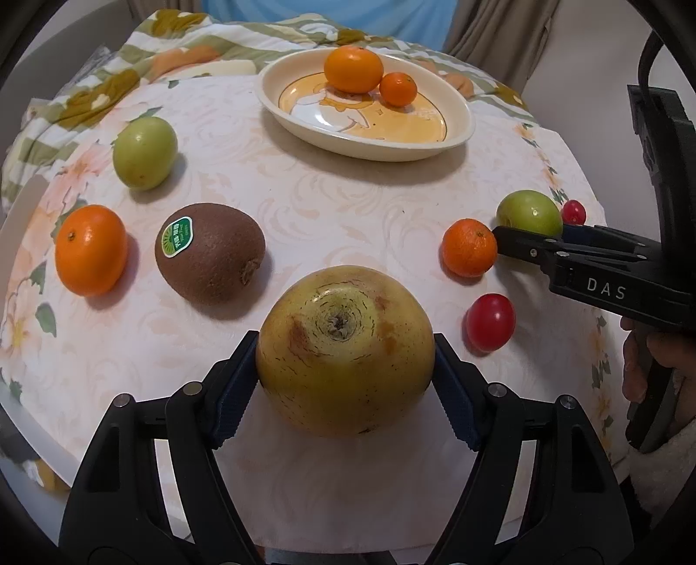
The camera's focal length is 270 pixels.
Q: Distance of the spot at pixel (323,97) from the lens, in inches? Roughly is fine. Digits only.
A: 9
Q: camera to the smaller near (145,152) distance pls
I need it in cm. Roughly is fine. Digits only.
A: 13
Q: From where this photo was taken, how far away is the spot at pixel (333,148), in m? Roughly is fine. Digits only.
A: 0.17
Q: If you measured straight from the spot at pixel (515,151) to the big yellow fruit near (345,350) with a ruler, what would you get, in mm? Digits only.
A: 309
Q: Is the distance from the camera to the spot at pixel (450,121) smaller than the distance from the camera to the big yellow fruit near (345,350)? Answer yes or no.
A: No.
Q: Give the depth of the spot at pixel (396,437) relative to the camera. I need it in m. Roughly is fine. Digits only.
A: 0.12
